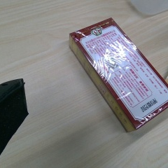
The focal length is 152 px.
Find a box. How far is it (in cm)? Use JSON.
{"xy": [122, 70], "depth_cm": 15.5}
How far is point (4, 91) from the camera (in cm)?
7.2
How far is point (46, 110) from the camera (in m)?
0.154
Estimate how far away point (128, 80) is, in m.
0.151
